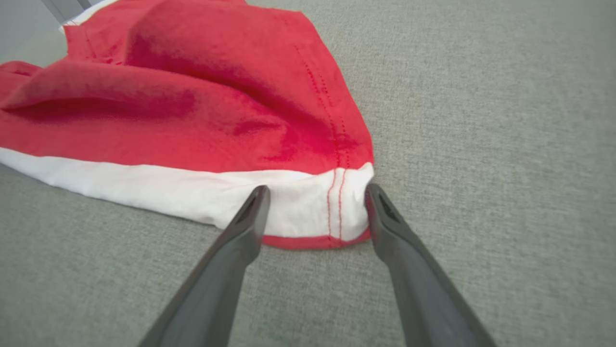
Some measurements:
<question>camera to pixel 394,20 distance pls
No need to be exact.</question>
<answer>8 inches.</answer>
<question>Give me the depth of pixel 350,236. No need to be exact.</question>
<answer>4 inches.</answer>
<question>Where along the depth axis is pixel 332,312, counting from the camera? No need to be exact.</question>
<answer>4 inches.</answer>
